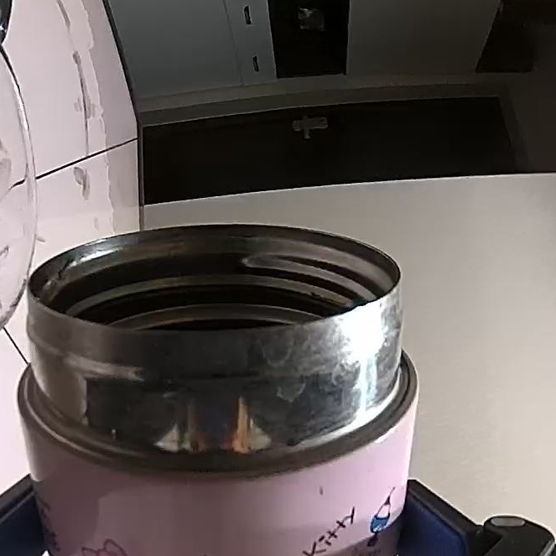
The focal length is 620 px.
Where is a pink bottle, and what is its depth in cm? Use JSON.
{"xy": [216, 394], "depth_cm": 8.4}
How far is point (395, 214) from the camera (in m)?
1.465
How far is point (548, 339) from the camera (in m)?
1.368
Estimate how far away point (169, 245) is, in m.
0.120
